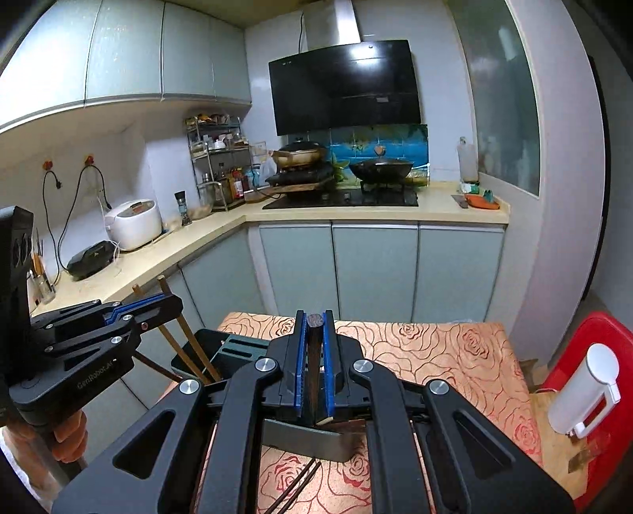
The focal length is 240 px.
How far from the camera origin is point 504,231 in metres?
0.755

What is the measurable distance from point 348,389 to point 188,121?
1.505 metres

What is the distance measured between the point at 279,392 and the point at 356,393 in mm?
25

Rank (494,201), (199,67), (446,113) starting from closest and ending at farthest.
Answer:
(494,201) < (199,67) < (446,113)

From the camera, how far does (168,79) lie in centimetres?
76.0

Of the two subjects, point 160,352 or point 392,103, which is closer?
point 160,352

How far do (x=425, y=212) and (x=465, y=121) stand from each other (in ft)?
2.518

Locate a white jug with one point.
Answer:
[585, 391]

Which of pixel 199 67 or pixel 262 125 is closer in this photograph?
pixel 199 67

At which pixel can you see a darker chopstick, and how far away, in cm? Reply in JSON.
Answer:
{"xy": [315, 347], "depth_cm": 10.9}

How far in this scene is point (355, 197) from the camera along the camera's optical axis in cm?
113.6

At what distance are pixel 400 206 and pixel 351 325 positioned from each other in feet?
2.083

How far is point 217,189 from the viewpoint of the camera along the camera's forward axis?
1.263 meters

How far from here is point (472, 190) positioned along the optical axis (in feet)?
3.463

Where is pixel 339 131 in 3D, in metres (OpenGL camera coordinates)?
(0.149, 0.775, -1.323)

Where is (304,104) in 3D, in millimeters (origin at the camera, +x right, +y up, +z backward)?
(-60, 890, -1202)

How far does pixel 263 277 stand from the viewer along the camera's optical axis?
1.288m

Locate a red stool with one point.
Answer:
(601, 336)

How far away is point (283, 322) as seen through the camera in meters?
0.541

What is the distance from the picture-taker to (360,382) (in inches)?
2.88

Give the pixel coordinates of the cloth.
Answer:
(298, 484)
